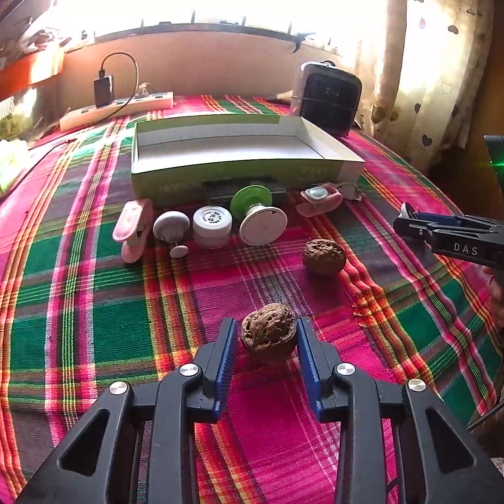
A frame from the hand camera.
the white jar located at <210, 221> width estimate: 1.0 in
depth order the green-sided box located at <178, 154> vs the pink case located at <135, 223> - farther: The green-sided box
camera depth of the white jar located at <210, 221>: 6.1 in
